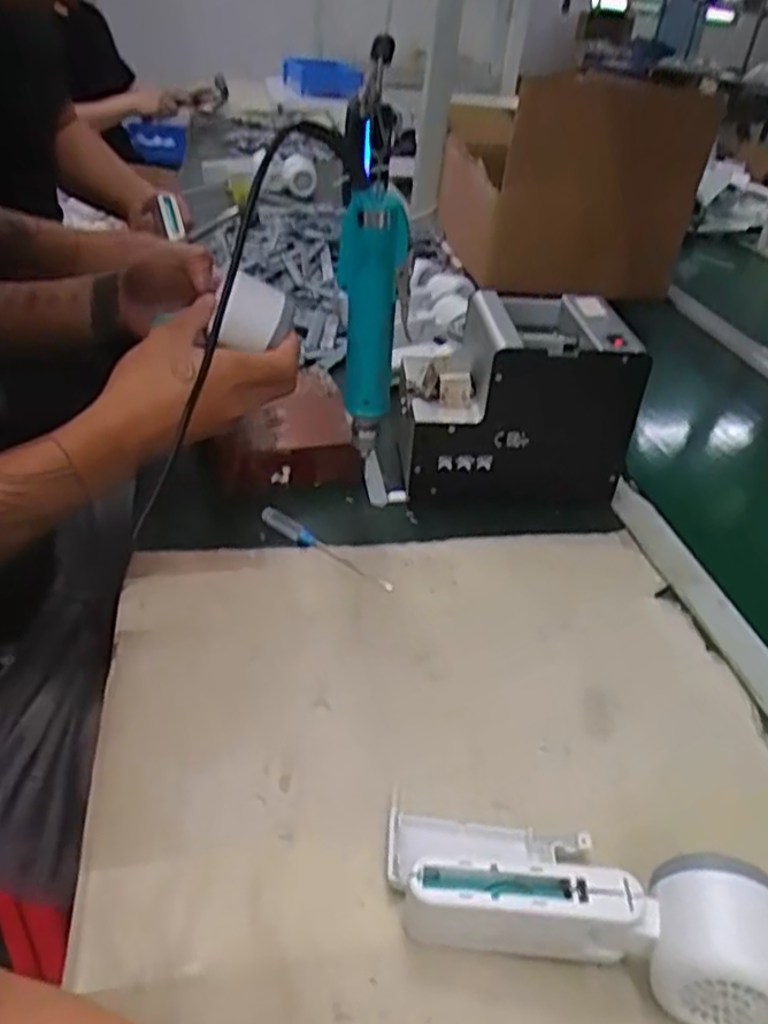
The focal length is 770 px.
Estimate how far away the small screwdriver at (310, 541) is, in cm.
59.0
